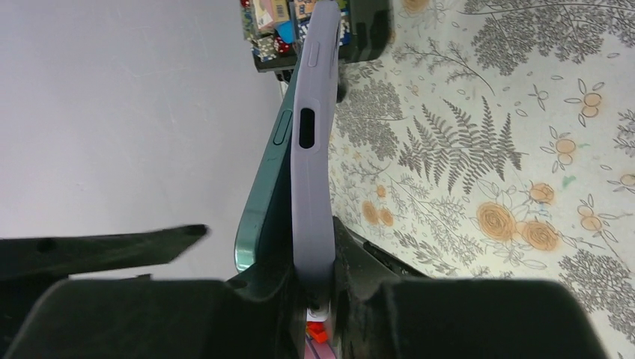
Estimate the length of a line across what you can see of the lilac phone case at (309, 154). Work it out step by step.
Actual size ≈ 1.2 cm
Opposite edges: (290, 154), (327, 155)
Apparent size = √((327 − 290)² + (155 − 154)²) = 37 px
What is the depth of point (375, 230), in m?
0.509
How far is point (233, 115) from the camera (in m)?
0.728
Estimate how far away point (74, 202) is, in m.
0.619
